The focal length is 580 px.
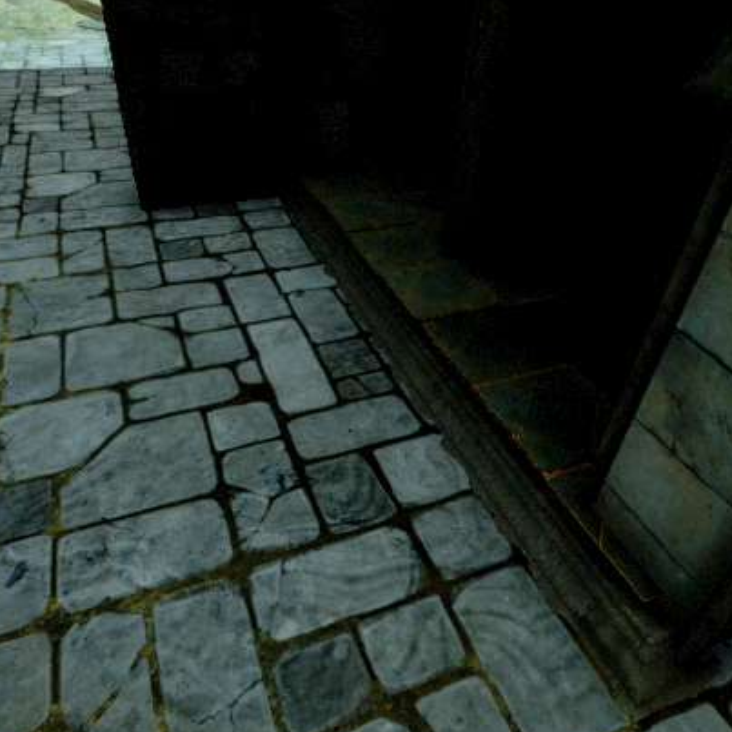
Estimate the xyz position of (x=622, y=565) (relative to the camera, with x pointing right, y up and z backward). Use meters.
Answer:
(1.28, -0.99, -2.95)

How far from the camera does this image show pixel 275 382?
14.1ft

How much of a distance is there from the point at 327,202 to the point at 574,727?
498 cm

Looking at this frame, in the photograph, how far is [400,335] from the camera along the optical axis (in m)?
4.63

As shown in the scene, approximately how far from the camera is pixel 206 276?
5.40 meters

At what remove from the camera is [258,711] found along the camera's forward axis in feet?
8.55

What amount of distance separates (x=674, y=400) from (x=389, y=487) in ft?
5.61

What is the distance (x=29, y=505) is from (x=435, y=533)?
232 cm

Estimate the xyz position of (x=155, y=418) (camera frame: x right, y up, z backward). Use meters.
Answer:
(-1.43, -0.35, -3.94)

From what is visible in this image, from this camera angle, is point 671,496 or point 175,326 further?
point 175,326

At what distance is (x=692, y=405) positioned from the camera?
8.06ft

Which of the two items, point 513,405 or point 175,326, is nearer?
point 513,405

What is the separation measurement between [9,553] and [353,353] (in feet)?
8.48

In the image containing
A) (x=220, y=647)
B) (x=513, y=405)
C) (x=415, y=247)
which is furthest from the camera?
(x=415, y=247)

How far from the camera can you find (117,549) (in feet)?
10.4

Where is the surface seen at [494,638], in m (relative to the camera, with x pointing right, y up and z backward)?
(0.63, -1.34, -2.91)

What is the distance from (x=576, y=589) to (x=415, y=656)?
924mm

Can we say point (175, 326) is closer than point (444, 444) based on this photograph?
No

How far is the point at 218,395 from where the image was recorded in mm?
4145

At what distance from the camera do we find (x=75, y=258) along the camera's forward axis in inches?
217

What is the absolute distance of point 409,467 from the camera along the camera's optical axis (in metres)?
3.73

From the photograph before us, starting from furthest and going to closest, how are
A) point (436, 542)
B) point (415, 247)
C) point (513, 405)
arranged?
1. point (415, 247)
2. point (513, 405)
3. point (436, 542)

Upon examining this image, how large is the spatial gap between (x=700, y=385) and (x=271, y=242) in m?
4.52
